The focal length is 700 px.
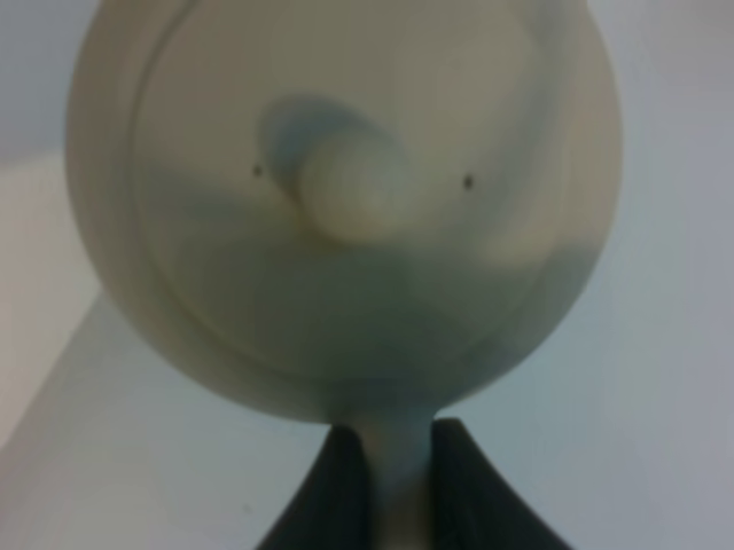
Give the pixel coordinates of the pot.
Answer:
(344, 287)

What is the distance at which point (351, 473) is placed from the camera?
97 millimetres

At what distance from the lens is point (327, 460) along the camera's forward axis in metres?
0.101

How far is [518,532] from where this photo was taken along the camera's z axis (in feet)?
0.266

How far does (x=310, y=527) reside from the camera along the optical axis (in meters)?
0.085

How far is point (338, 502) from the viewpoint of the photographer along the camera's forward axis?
0.294 ft

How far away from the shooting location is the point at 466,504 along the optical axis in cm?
8.8

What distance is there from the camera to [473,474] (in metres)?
0.095

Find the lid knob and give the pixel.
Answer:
(350, 189)

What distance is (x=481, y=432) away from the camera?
0.900ft
